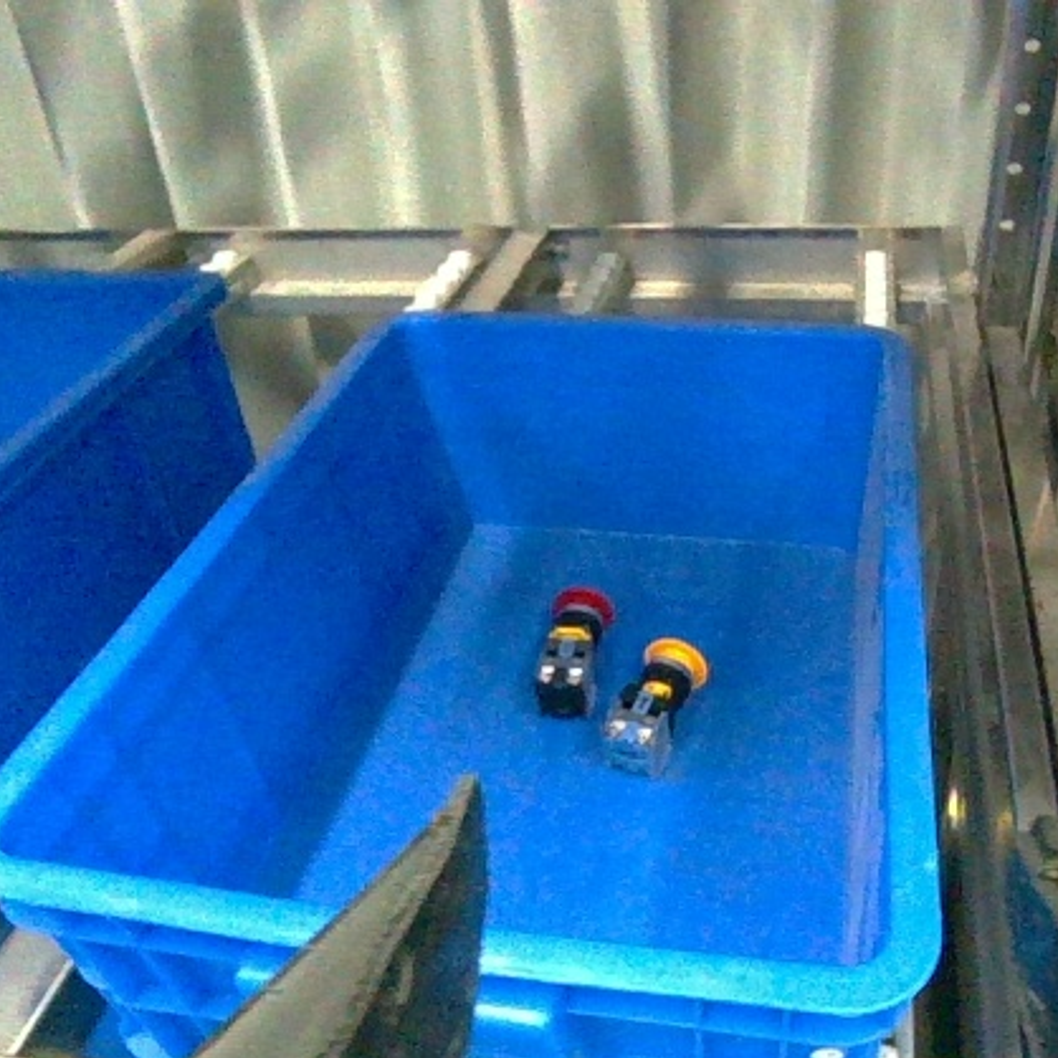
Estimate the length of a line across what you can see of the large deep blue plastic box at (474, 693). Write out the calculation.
Actual span ≈ 32.8 cm
Edge pixels: (116, 635), (931, 768)
Span in the image = √((931 − 116)² + (768 − 635)²) = 826 px
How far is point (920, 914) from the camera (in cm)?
30.8
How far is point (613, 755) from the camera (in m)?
0.56
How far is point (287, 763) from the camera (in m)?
0.53
